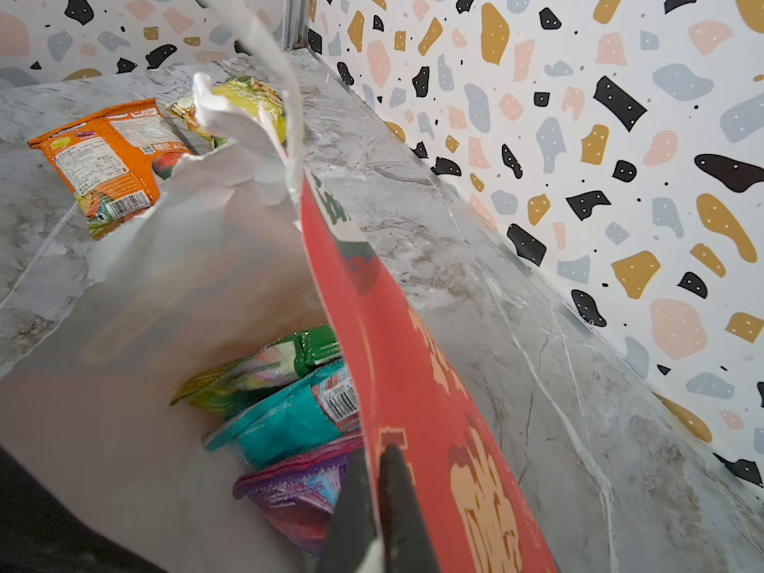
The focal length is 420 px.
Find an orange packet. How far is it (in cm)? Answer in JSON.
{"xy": [118, 149], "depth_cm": 43.7}
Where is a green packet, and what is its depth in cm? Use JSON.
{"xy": [228, 392], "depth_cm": 24.9}
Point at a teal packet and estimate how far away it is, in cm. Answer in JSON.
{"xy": [311, 413], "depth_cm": 21.5}
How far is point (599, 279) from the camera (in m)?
0.49
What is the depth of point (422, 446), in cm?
9.6
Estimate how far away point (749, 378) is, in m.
0.40
